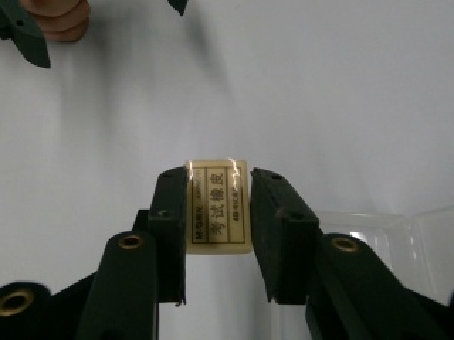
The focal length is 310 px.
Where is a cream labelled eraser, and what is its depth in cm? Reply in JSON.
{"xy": [219, 225], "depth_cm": 8.6}
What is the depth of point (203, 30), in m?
0.27
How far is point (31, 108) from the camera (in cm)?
24.3
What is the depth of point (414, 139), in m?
0.21
